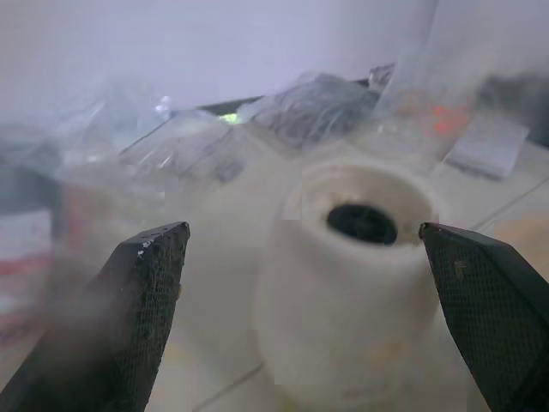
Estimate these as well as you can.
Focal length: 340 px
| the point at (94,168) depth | 39.1 cm |
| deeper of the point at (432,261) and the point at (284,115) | the point at (284,115) |
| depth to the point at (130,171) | 40.9 cm |
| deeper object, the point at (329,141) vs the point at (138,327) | the point at (329,141) |
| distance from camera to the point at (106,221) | 38.7 cm |
